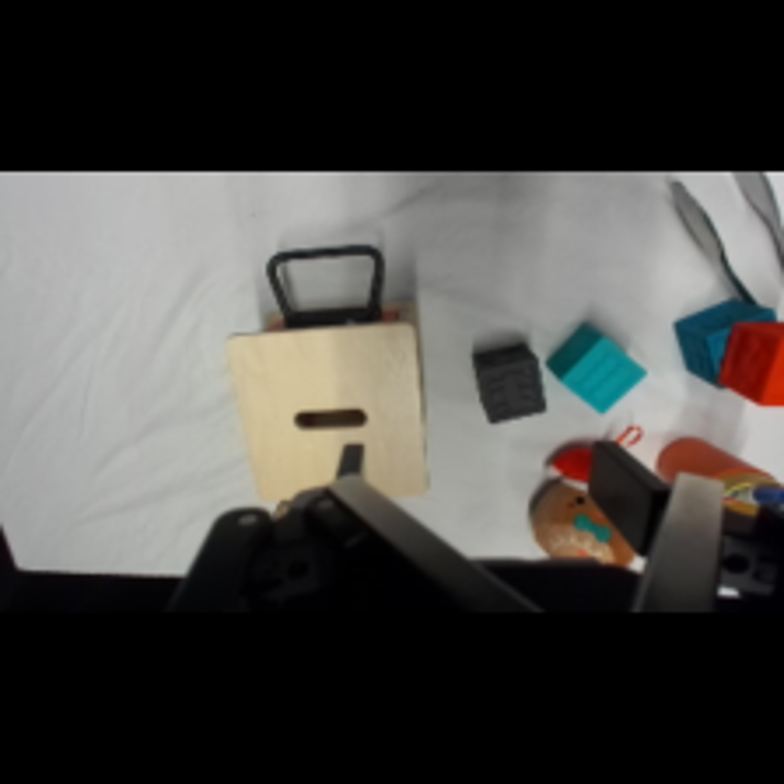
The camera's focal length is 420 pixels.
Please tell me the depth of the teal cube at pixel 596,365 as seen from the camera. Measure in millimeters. 393 mm
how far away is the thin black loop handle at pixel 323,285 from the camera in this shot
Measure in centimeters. 42.6 cm
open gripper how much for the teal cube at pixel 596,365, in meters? 0.073 m
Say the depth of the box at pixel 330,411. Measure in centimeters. 38.8 cm
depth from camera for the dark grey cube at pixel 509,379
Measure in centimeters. 40.1 cm
